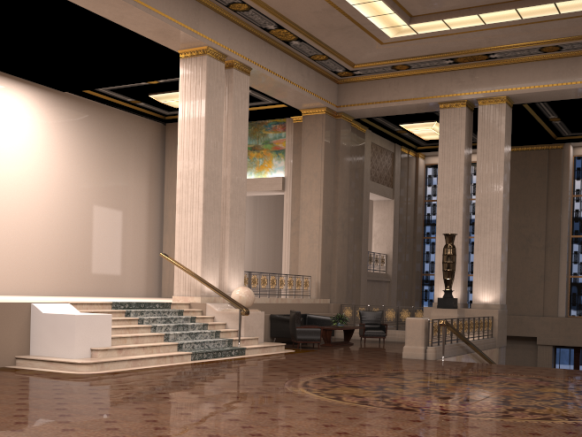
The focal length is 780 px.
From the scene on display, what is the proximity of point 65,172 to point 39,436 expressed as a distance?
1547 centimetres

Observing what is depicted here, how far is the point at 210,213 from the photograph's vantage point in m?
16.7

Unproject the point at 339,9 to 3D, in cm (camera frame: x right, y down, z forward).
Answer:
(102, -443, 1722)

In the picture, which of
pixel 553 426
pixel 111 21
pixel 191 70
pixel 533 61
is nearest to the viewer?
pixel 553 426

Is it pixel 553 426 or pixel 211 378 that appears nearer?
pixel 553 426

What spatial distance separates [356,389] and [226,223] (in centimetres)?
806

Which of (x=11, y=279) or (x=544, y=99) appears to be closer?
(x=11, y=279)

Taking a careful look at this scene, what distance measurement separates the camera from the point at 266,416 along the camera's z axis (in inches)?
298

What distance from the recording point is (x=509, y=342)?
26.4 metres

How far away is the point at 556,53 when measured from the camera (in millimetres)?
19558

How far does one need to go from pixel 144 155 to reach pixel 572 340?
48.1ft

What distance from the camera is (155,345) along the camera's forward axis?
1289 centimetres

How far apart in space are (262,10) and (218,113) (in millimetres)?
2351

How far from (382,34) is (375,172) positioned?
279 inches

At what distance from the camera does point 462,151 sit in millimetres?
20646

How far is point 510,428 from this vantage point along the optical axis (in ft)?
23.8

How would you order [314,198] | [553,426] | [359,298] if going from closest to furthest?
[553,426]
[314,198]
[359,298]

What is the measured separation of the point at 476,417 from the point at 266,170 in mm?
16077

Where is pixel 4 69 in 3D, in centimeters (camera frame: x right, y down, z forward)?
(-680, -352, 1888)

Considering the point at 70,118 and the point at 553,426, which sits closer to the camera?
the point at 553,426

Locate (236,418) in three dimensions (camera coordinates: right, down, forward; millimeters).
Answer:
(-523, 1926, 7347)

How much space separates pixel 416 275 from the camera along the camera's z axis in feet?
91.6

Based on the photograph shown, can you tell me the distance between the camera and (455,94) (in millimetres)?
20707
